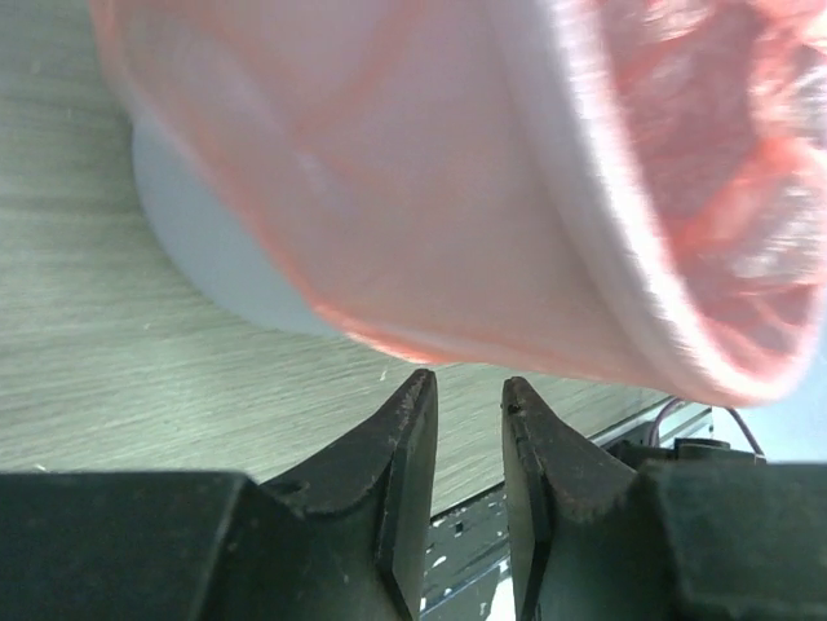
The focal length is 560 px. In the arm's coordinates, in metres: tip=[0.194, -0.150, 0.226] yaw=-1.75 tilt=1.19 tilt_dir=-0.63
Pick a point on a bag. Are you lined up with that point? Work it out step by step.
Bag: at (531, 177)
Going straight down, the gripper lands at: (169, 378)
Gap right in the picture ≈ -0.021 m (as if seen from straight overhead; perspective puts the point's pixel right of the landing spot)
Gap up in the picture ≈ 0.042 m
Picture right, in the arm's axes = (cos(yaw), sin(yaw)) = (cos(-1.75), sin(-1.75)) = (-0.178, -0.984)
Picture up, in the arm's axes = (-sin(yaw), cos(yaw)) = (0.984, -0.178)
Move = gap right × picture right + gap up × picture up = -0.021 × (-0.178, -0.984) + 0.042 × (0.984, -0.178) = (0.045, 0.013) m
Goal = tip + move = (0.194, -0.150) + (0.045, 0.013) = (0.239, -0.137) m
Distance to move = √(0.045² + 0.013²) = 0.047 m
Lined up (within 0.02 m)? 0.047 ≥ 0.02, so no
